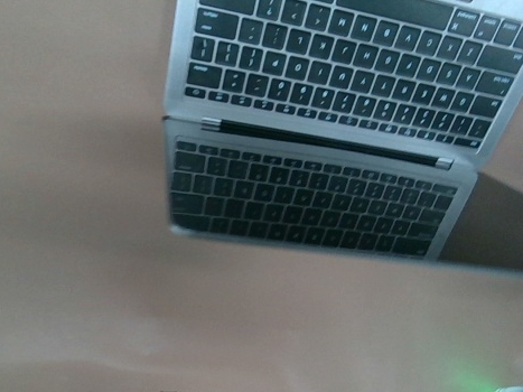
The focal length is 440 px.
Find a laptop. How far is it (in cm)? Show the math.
Location: (338, 110)
Opposite edges: (164, 120), (509, 120)
Apparent size = 509 − 164 = 345 px
Physical size ≈ 30.4 cm
Depth = focal length × physical size ÷ apparent size = 440 × 30.4 ÷ 345 = 38.8 cm
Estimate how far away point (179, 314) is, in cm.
46.2
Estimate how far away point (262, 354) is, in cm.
50.7
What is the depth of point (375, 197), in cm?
41.0
